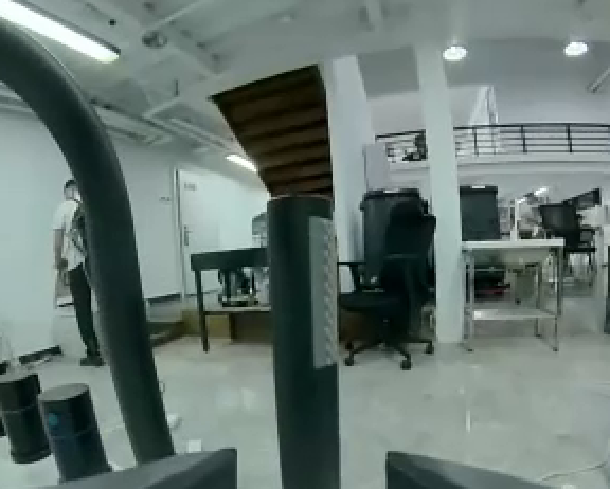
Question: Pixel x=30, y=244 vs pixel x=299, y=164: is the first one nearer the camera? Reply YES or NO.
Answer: YES

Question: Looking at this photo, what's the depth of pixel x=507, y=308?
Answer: 2.30 m

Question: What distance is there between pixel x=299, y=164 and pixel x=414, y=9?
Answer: 2.44 m

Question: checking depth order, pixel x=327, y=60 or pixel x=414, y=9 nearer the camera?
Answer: Pixel x=414, y=9

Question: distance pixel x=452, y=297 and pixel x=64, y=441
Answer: 2.60 m

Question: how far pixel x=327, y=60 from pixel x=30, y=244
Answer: 3.48 m

